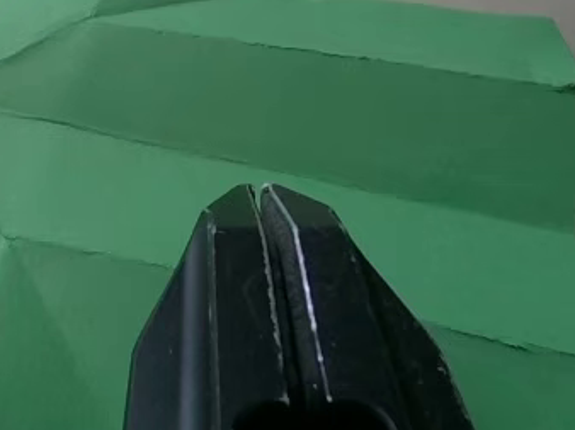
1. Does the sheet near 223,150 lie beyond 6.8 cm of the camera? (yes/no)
yes
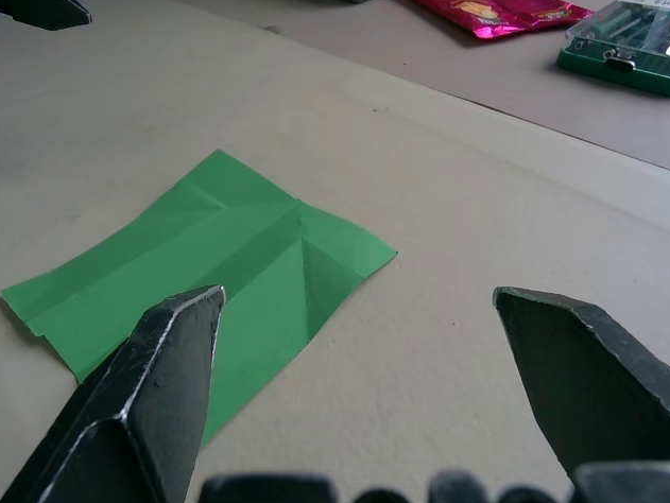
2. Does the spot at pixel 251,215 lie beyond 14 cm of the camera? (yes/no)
yes
